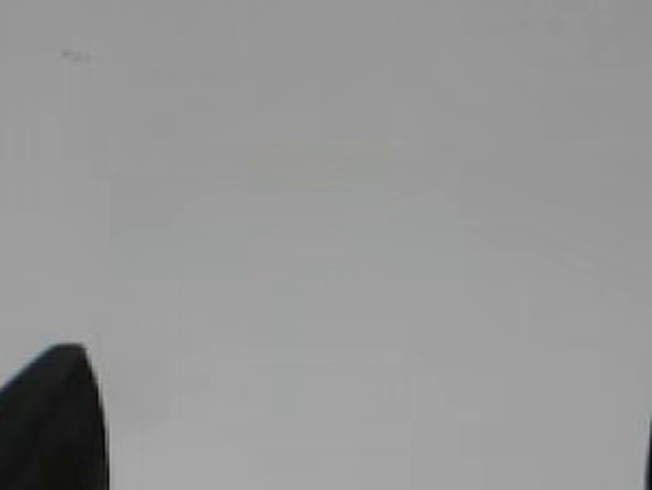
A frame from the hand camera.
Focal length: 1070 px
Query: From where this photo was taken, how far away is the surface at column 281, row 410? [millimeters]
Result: 348mm
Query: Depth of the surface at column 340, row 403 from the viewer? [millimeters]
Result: 348mm
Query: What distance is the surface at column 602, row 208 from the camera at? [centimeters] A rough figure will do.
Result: 38cm
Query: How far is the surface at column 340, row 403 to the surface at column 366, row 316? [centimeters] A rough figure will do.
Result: 3cm
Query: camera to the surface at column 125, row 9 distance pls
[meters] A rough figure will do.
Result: 0.46m
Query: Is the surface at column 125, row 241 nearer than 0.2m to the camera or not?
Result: No
